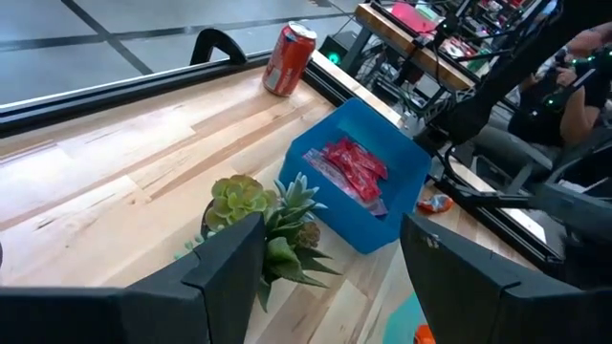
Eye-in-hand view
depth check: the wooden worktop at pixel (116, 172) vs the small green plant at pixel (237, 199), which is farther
Probably the wooden worktop.
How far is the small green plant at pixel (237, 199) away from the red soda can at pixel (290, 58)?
0.338 meters or so.
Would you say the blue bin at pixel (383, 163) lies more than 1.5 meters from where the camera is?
no
